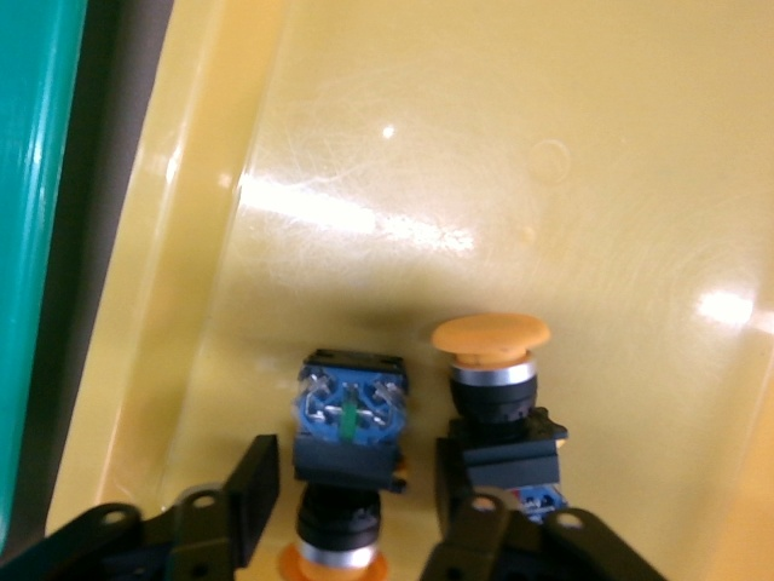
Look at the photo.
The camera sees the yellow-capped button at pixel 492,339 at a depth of 154 millimeters.
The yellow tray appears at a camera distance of 172 millimeters.
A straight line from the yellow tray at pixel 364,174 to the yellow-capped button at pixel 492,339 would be 75 millimeters long.
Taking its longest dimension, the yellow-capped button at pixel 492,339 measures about 39 millimeters.
